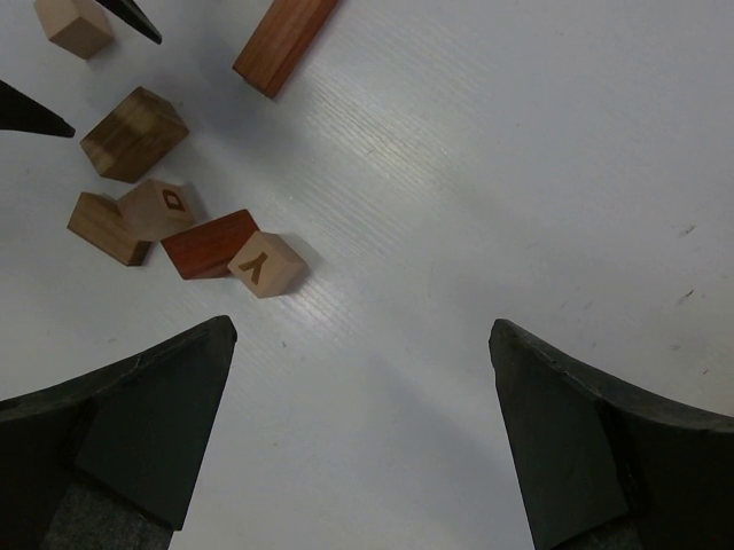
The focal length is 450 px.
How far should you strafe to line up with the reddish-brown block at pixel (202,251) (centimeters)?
left: 10.4 centimeters
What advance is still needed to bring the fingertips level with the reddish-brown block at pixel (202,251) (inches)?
4.2 inches
